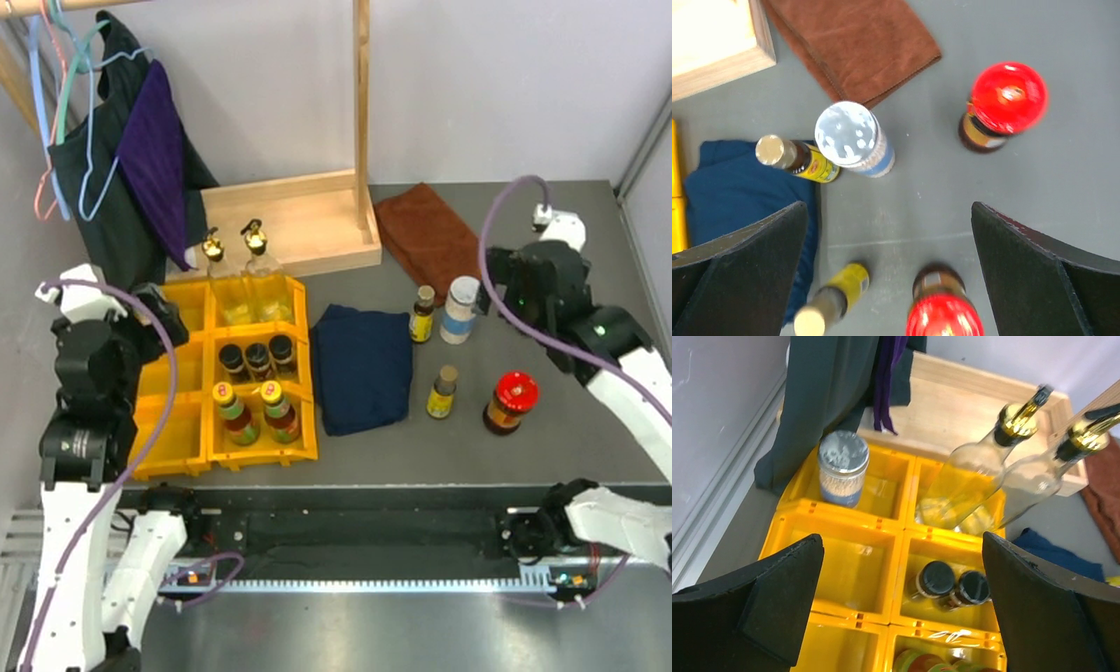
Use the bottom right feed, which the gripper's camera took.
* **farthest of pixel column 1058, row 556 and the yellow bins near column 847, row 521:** Pixel column 1058, row 556
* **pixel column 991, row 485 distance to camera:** 29.3 centimetres
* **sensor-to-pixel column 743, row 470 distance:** 45.7 centimetres
